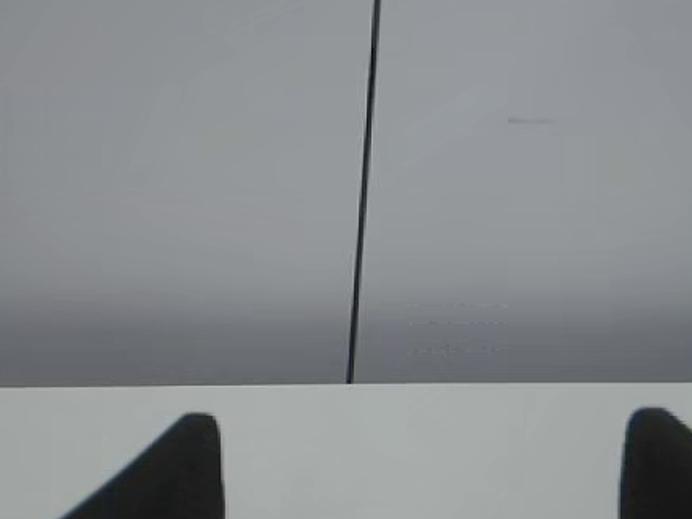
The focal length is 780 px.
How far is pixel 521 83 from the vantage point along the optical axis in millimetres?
653

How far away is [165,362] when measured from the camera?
0.769 m

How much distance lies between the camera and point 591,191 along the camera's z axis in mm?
702

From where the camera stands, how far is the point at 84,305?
0.736 m

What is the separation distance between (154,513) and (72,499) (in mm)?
527

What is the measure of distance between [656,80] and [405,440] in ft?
1.223

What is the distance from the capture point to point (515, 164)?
0.688m

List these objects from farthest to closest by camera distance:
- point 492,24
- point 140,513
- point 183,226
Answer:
point 183,226, point 492,24, point 140,513

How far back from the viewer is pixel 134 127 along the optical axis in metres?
0.661

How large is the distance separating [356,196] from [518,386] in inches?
9.03

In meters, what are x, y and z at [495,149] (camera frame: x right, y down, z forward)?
(0.133, -0.097, 0.681)

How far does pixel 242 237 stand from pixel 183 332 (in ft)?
0.379

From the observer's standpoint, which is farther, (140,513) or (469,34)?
(469,34)

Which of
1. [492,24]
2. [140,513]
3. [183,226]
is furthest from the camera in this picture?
[183,226]

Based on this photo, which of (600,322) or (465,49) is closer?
(465,49)

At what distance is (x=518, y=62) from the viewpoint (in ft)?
2.113

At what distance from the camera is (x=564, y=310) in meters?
0.762

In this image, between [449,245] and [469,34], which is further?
[449,245]

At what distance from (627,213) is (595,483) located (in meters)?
0.252

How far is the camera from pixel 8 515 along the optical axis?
1.840 feet

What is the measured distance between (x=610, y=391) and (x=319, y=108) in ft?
1.213

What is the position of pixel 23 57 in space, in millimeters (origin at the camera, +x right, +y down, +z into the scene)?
(-251, -158, 633)

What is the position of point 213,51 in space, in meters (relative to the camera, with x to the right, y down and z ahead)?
(-0.106, -0.167, 0.633)
